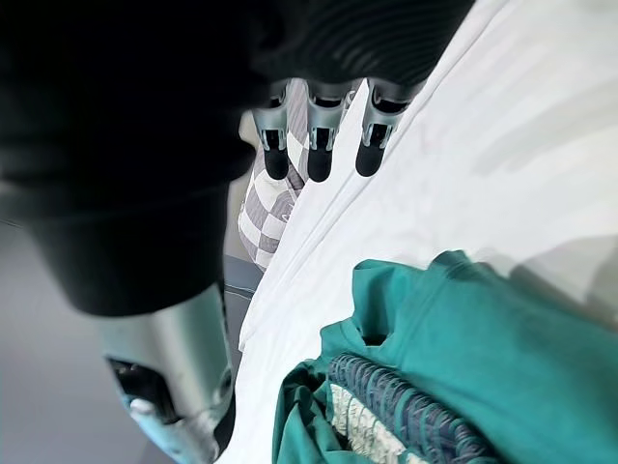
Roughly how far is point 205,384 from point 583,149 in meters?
0.25

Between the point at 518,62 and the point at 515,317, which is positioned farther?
the point at 518,62

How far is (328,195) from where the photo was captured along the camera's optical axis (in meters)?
0.57

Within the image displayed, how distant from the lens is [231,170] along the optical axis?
2.28 inches

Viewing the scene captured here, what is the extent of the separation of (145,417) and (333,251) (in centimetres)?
41.8

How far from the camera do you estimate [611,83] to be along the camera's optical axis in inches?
6.81

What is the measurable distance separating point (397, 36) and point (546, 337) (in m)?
0.14

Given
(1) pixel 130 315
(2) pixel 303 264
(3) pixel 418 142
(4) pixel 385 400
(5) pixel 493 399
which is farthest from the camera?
(2) pixel 303 264

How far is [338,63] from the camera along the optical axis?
0.06 meters

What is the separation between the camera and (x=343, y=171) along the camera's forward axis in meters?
0.53

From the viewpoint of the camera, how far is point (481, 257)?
0.23 metres

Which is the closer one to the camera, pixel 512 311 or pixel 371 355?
pixel 512 311

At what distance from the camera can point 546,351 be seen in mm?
124

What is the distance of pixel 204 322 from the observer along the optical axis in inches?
2.71

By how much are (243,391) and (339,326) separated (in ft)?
1.82

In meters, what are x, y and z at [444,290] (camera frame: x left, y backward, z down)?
(-0.091, -0.186, 0.030)

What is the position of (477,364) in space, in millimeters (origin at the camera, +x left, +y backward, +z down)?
(-90, -148, 62)

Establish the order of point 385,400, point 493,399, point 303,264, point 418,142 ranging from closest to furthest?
point 493,399
point 385,400
point 418,142
point 303,264

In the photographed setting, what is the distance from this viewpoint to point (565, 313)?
140 mm

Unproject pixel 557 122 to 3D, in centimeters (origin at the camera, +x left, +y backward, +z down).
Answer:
(-17.8, -20.0, -8.4)

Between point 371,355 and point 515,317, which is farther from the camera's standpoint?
point 371,355

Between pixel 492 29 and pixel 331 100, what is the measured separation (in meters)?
0.27

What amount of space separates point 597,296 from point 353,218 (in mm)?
309
